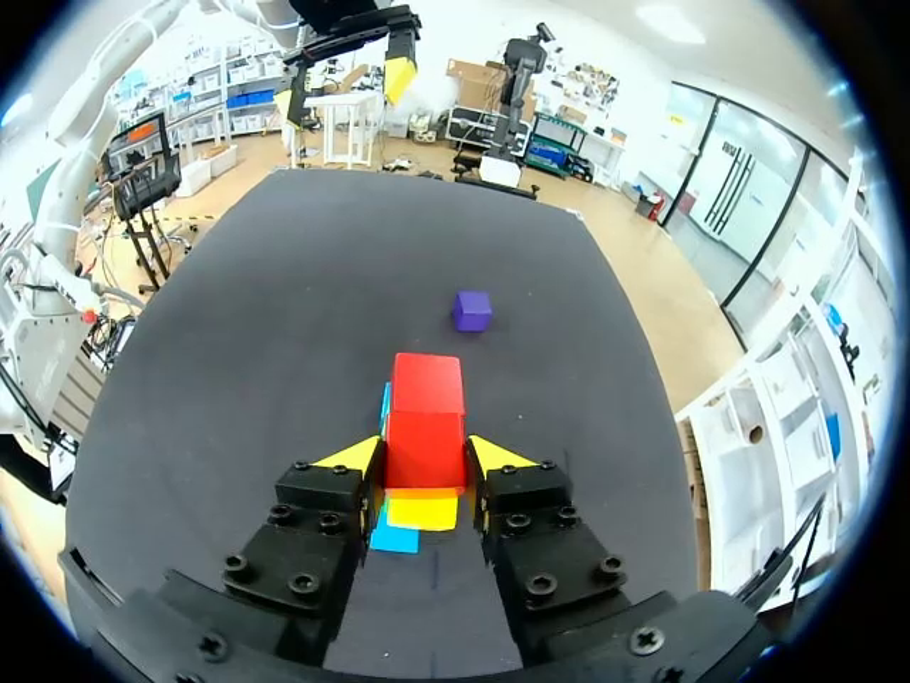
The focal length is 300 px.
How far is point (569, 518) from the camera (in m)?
0.060
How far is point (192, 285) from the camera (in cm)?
28.8
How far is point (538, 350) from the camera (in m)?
0.312
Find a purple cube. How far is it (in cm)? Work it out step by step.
Pixel: (472, 312)
Endpoints: (472, 292), (472, 330)
Span in the image = 330 - 292 = 38 px
True span ≈ 3.9 cm
Distance = focal length × true span / span in the image = 300 × 3.9 / 38 = 30.8 cm
